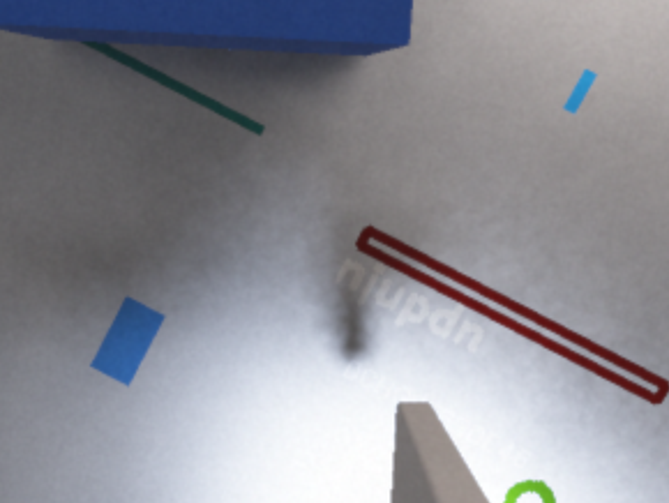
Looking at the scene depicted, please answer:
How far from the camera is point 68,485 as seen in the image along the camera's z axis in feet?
0.606

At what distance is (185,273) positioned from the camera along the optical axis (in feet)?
0.591

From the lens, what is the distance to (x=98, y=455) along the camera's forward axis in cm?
18.4

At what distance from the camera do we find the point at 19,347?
18.0 centimetres

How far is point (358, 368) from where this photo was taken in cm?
18.5

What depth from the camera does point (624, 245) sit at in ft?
0.605

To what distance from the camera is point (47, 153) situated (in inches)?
6.91
